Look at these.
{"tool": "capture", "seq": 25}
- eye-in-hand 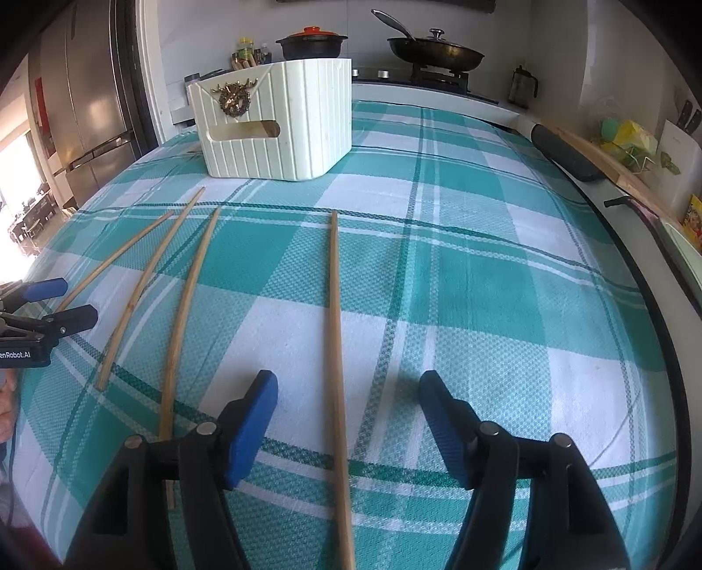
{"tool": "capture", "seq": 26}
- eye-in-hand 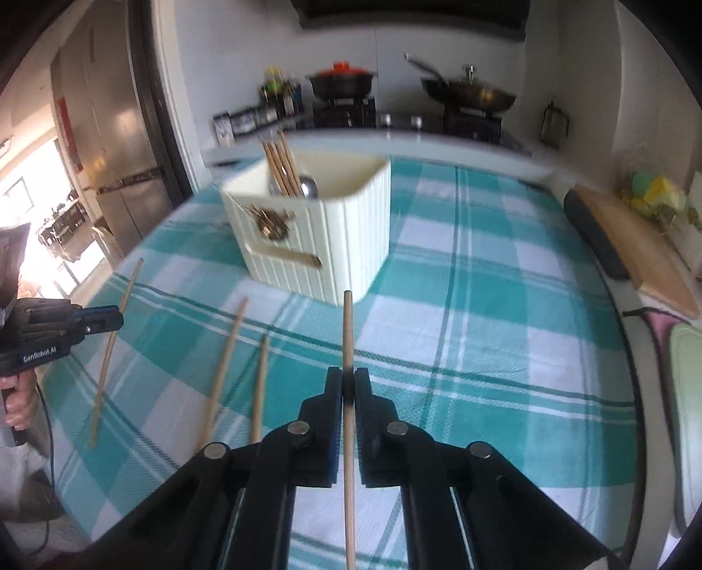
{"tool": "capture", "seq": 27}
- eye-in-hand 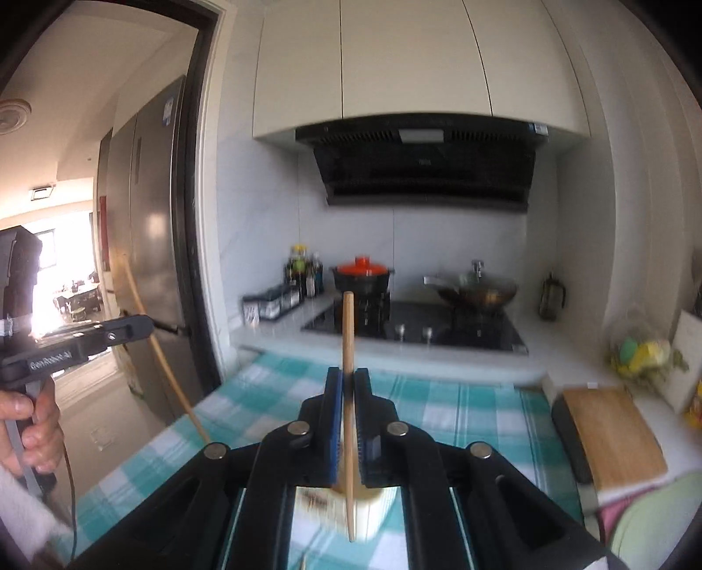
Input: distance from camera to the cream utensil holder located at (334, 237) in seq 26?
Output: 22.4 cm
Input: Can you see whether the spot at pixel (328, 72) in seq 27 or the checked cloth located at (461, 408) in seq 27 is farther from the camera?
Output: the spot at pixel (328, 72) in seq 27
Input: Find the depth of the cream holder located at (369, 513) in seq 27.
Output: 25.5 cm
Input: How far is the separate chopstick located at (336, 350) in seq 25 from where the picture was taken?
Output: 13.3 cm
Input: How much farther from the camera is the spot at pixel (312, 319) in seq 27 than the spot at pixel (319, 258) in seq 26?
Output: 75.5 cm
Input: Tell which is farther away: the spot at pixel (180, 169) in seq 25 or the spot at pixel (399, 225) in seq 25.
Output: the spot at pixel (180, 169) in seq 25
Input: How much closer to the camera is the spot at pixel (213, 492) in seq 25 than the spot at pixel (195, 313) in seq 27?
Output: 80.8 cm
